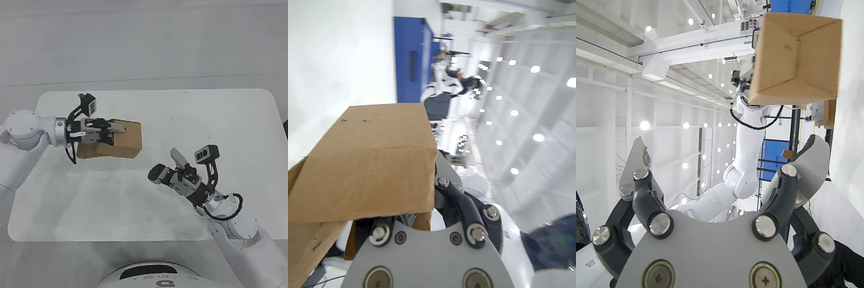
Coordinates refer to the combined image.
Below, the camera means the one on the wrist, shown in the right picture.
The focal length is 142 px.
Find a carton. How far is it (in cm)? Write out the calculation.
Location: (798, 60)
Edge pixels: (755, 56), (840, 64)
Size in pixels = sqrt((840 - 755)^2 + (64 - 56)^2) = 85 px
Actual size ≈ 9.2 cm
Depth = focal length * actual size / size in pixels = 142 * 9.2 / 85 = 15.4 cm
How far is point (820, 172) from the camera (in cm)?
8.0
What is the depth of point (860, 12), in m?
0.290
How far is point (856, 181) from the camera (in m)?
0.309
